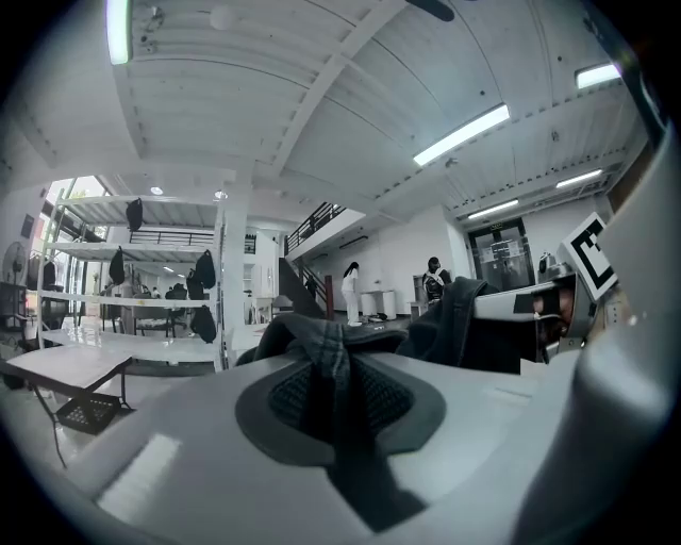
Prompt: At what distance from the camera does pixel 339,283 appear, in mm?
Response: Depth: 5655 millimeters.

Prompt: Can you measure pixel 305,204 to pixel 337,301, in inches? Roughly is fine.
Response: Around 216 inches, point to point.

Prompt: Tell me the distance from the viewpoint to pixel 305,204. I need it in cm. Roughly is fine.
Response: 812 centimeters, roughly.

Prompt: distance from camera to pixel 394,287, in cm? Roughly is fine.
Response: Pixel 394,287 sits about 401 centimeters away.

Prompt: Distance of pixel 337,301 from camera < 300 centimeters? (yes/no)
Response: No

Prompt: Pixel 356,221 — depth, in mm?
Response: Estimated at 3603 millimeters.

